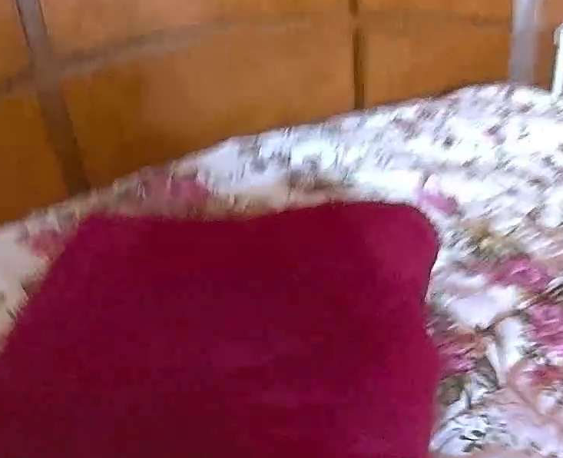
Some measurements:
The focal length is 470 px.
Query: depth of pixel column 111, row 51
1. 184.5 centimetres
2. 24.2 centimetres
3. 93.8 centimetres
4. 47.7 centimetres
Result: 4
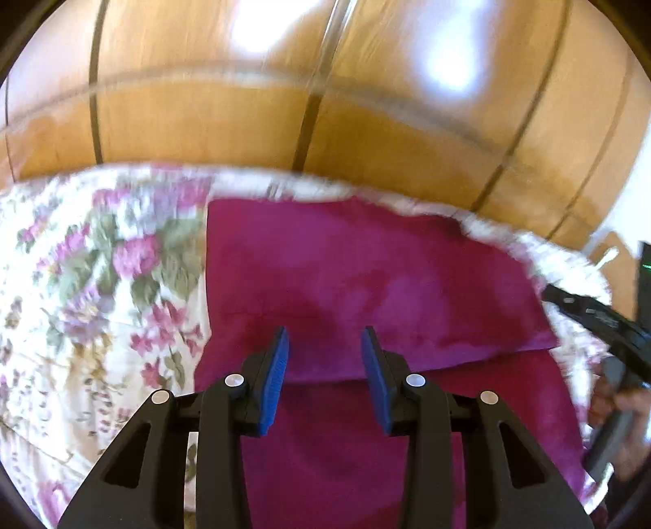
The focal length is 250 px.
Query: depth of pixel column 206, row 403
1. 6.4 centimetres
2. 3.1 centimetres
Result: 1
